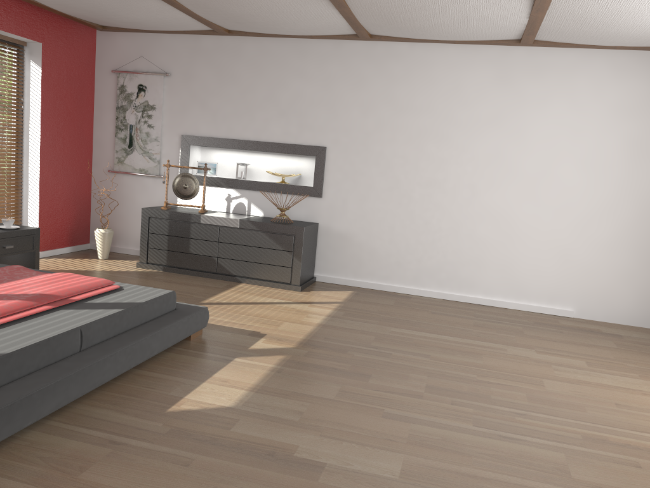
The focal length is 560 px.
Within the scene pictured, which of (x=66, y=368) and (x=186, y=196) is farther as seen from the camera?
(x=186, y=196)

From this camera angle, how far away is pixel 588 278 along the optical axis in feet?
16.9

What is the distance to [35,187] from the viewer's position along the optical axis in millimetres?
5618

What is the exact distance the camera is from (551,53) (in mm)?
5024

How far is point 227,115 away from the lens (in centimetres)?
587

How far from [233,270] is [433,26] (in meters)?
2.81

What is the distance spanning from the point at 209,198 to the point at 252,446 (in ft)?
13.1

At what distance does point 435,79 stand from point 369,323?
2442 millimetres

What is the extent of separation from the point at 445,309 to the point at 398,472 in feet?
9.65

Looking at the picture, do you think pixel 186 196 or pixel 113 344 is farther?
pixel 186 196

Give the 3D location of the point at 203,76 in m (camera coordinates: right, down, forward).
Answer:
(-1.27, -1.75, 5.89)

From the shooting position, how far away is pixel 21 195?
18.4ft

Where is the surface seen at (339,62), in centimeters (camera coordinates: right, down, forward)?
(14, -177, 551)

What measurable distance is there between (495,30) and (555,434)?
3.10m

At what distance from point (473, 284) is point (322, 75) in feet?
8.26

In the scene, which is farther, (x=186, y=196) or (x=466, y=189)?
(x=186, y=196)

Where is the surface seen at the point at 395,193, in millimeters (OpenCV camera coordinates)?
(694, -495, 5517)

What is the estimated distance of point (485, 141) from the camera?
5250 mm

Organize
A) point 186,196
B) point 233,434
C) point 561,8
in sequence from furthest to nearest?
1. point 186,196
2. point 561,8
3. point 233,434

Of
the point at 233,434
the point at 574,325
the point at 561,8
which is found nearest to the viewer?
the point at 233,434

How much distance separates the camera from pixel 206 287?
16.7 feet

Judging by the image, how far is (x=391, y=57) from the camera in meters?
5.38

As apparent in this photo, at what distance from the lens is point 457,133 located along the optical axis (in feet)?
17.4
